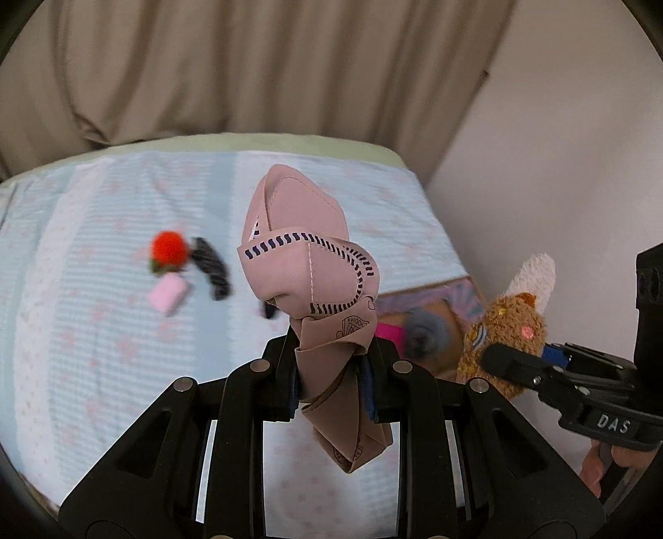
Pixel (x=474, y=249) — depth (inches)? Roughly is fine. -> 29 inches or so.
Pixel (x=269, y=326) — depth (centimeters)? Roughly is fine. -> 42 centimeters or so.
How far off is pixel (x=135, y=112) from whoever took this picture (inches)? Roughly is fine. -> The camera is 20 inches from pixel (x=135, y=112).
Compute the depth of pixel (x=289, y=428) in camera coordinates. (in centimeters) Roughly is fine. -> About 33 centimeters from the camera.
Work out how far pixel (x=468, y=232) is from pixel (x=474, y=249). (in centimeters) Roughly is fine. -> 6 centimeters or so.
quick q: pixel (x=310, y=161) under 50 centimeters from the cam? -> No
